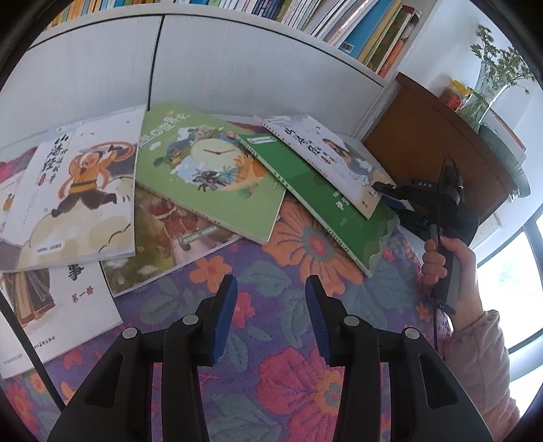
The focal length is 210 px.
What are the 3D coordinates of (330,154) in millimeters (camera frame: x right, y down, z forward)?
(100, -117, 313)

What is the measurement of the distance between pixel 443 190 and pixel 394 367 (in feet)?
0.821

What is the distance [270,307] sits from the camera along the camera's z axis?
151 mm

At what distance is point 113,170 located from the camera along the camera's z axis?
0.146 meters

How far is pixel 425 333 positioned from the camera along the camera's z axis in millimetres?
182

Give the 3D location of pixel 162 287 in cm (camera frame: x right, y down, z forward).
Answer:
(-7.6, 4.3, 12.9)

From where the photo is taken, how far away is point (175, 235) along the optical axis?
0.155 metres

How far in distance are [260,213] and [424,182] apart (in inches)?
8.93

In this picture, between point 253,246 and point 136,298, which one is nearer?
point 136,298

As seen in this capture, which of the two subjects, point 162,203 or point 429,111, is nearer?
point 162,203

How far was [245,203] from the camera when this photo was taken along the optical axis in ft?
0.631

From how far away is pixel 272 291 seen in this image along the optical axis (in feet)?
0.524

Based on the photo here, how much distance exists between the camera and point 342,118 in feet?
1.409

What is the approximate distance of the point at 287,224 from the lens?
0.674ft

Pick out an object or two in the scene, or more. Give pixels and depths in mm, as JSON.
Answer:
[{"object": "green workbook", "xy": [315, 193], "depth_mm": 240}, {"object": "flowered cloth", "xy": [305, 340], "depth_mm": 144}, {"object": "white picture book", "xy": [326, 153], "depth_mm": 309}]

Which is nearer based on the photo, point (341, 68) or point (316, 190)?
point (316, 190)

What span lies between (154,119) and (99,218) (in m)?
0.174

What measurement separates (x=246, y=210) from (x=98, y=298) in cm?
14.5
